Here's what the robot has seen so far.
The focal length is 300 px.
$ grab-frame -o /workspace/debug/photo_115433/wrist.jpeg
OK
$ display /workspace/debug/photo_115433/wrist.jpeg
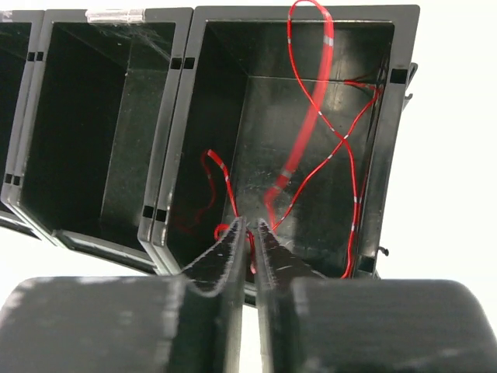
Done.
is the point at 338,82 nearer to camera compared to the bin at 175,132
No.

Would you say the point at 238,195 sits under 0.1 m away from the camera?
No.

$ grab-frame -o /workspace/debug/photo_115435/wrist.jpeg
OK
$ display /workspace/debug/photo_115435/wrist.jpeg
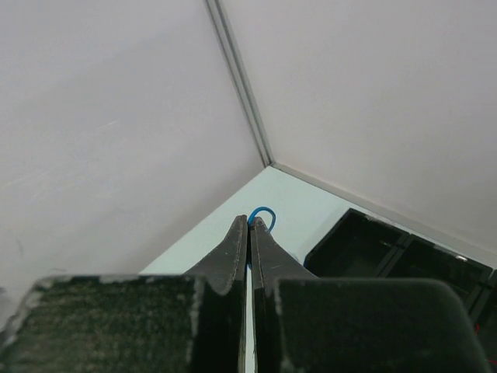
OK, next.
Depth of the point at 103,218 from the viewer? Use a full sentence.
Along the camera's viewing axis, the point at 103,218 is 0.688 m out.

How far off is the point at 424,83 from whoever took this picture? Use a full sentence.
Looking through the camera, the point at 424,83 is about 0.443 m away.

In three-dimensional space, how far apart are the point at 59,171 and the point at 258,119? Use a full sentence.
The actual distance between the point at 59,171 and the point at 258,119 is close to 0.498 m.

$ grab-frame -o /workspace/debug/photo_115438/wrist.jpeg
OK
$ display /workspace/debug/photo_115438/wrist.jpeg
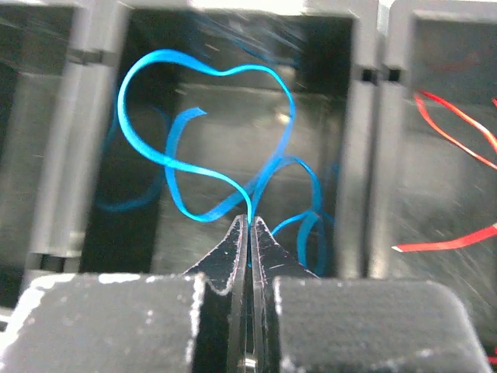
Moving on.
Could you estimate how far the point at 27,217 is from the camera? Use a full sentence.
Relative to the camera, the point at 27,217 sits at a depth of 0.201 m.

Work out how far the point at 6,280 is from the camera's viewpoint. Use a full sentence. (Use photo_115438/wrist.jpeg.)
The camera sees the point at 6,280 at a depth of 0.194 m.

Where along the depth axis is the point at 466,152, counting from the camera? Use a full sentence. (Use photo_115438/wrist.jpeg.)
By my estimate, the point at 466,152 is 0.179 m from the camera.

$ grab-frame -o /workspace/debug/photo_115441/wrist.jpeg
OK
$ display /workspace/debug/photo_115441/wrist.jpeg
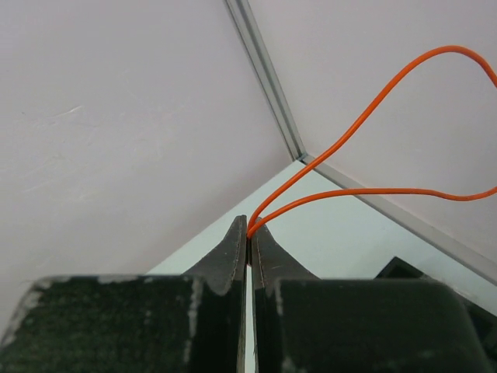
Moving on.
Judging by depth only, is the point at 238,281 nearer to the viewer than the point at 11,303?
Yes.

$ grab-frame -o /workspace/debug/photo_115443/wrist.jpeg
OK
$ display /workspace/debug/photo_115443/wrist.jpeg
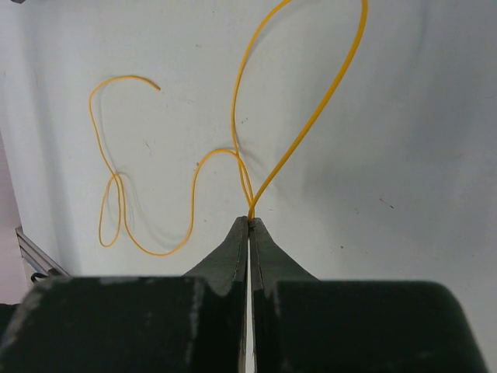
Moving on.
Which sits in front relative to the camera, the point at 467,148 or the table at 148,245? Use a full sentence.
When the point at 467,148 and the table at 148,245 are compared by distance to the camera, the closer is the point at 467,148.

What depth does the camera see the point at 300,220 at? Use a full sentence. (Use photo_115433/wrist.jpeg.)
From where the picture was taken, the point at 300,220 is about 0.226 m away.

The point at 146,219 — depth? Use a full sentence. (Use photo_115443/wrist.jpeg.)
The point at 146,219 sits 0.309 m from the camera.

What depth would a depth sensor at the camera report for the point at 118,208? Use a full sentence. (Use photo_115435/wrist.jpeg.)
The depth at the point at 118,208 is 0.703 m.

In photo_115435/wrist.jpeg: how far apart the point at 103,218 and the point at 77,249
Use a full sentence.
From the point at 103,218 to the point at 77,249 it is 0.088 m.

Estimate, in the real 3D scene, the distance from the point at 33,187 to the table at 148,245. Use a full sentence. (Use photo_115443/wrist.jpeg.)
Between the point at 33,187 and the table at 148,245, the distance is 0.360 m.

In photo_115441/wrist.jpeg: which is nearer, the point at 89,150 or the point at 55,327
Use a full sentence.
Between the point at 89,150 and the point at 55,327, the one that comes first in depth is the point at 55,327.

